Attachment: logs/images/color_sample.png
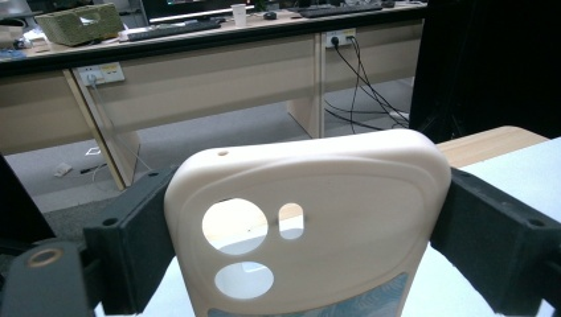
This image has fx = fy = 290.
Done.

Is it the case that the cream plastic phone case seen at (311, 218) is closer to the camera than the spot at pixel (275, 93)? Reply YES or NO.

YES

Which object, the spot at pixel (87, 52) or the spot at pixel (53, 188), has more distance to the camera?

The spot at pixel (53, 188) is farther.

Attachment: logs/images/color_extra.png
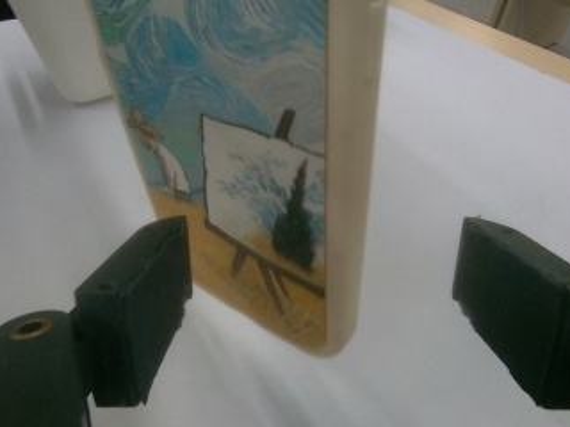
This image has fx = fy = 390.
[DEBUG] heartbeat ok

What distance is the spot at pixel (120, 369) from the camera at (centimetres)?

I'd estimate 6.8 centimeters.

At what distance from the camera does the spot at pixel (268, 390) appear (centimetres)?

Looks like 16.6 centimeters.

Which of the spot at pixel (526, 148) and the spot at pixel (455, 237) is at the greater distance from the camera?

The more distant is the spot at pixel (526, 148).

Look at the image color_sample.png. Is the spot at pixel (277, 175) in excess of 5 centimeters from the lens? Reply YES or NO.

YES

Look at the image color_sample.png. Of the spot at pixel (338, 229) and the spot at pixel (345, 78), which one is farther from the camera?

The spot at pixel (345, 78) is more distant.

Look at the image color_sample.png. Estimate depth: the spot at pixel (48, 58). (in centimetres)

Somewhere near 93.5 centimeters.

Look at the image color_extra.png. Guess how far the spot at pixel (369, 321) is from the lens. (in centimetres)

Depth: 18.8 centimeters.

